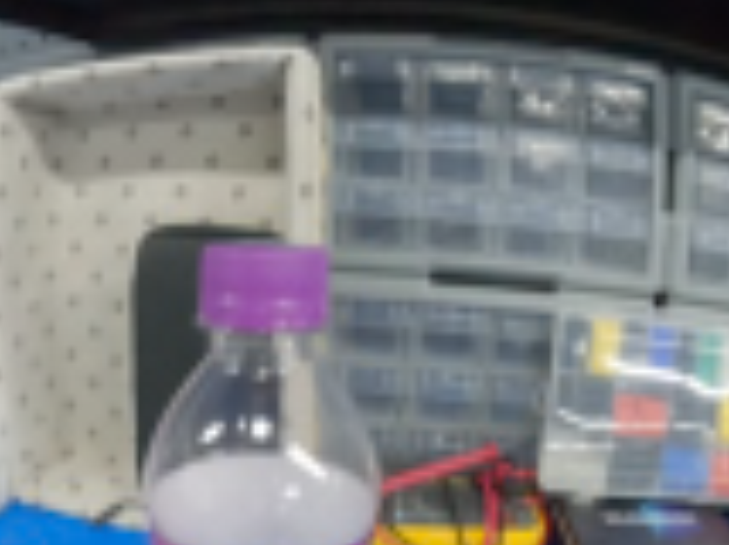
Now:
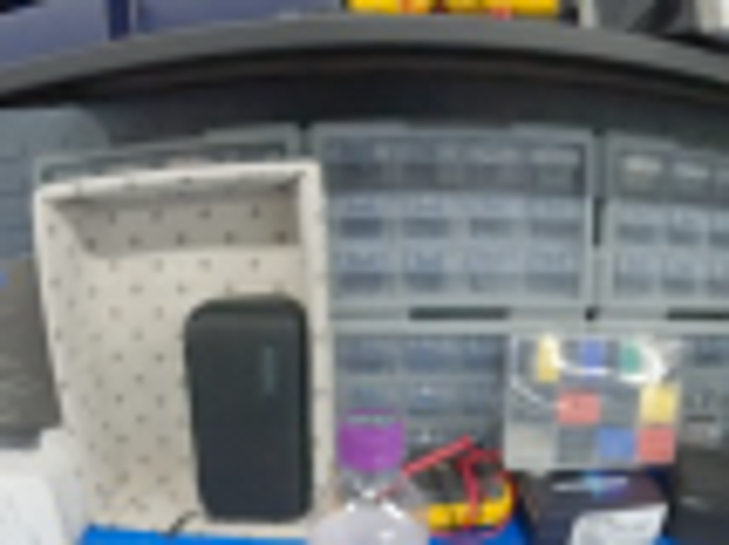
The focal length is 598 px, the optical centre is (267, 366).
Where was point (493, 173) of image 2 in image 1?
[542, 105]
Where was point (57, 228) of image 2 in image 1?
[12, 131]
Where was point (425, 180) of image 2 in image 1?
[458, 108]
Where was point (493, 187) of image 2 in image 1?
[542, 122]
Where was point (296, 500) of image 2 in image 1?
hidden
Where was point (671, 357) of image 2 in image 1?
out of view
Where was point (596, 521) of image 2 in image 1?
out of view
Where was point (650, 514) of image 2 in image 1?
out of view
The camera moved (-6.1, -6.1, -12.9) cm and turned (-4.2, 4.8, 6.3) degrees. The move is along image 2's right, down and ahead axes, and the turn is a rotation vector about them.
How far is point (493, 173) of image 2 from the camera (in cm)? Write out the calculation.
Match in image 1: (542, 105)
Lens distortion: too large to triangulate
Estimated depth ≈ 50.2 cm
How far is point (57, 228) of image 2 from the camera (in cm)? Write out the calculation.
Match in image 1: (12, 131)
Lens distortion: too large to triangulate
Estimated depth ≈ 50.6 cm
